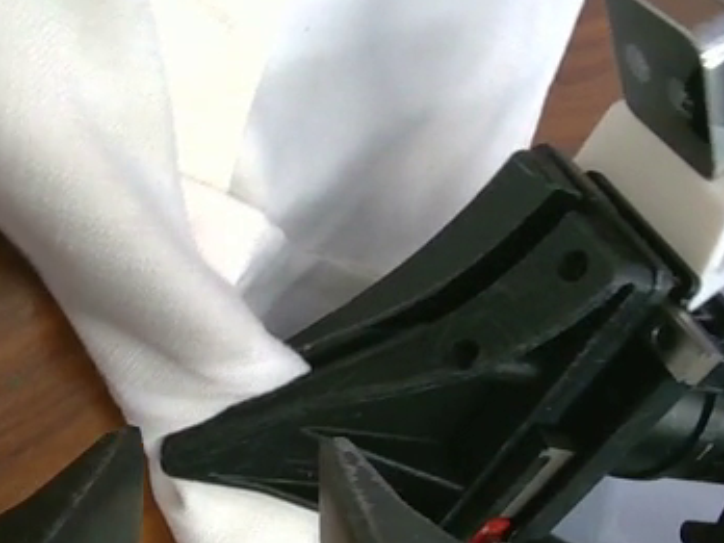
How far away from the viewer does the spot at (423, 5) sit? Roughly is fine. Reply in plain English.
The z-distance from the camera to the spot at (423, 5) is 26 cm.
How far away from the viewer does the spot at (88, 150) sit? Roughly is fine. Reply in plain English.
The z-distance from the camera to the spot at (88, 150) is 14 cm.
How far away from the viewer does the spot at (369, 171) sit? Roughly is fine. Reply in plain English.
The z-distance from the camera to the spot at (369, 171) is 26 cm.
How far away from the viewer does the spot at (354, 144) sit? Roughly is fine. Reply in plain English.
The z-distance from the camera to the spot at (354, 144) is 25 cm.
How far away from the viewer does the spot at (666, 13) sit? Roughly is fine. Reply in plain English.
The z-distance from the camera to the spot at (666, 13) is 18 cm.
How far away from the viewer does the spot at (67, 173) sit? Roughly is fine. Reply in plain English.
The z-distance from the camera to the spot at (67, 173) is 14 cm.
